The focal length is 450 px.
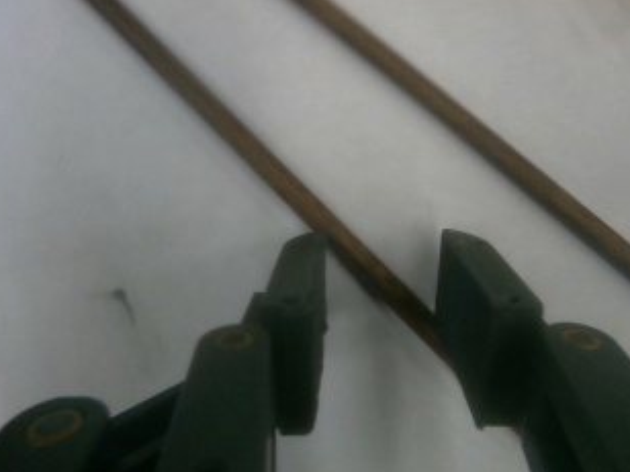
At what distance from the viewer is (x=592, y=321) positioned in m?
0.114

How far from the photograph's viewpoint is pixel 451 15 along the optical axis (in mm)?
104

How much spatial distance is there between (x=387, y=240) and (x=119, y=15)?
8.1 cm

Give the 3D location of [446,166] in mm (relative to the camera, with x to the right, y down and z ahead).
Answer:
(33, -17, 109)

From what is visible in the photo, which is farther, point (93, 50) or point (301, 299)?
point (93, 50)

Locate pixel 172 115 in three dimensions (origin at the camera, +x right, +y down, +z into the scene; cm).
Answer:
(-3.3, -2.8, 10.6)

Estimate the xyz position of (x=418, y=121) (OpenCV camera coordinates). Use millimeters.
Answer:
(25, -28, 107)

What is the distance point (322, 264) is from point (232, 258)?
0.032m

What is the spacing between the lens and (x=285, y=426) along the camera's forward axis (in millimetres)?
71

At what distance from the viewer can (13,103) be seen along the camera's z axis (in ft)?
0.346

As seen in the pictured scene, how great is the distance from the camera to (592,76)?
0.106 metres

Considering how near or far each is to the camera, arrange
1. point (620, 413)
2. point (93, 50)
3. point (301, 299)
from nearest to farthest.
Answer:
point (620, 413)
point (301, 299)
point (93, 50)

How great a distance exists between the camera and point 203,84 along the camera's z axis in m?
0.105

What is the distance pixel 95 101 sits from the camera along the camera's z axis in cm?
10.6

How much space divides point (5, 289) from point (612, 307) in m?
0.155

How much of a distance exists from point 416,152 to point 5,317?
108 mm

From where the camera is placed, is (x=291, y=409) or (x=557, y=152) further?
(x=557, y=152)

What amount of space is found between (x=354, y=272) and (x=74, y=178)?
7.0cm

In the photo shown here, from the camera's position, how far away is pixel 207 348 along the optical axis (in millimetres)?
65

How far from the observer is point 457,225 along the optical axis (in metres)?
0.111

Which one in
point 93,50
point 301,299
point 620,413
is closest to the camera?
point 620,413

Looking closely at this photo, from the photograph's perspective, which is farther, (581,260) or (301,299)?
(581,260)

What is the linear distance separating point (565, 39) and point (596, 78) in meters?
0.013
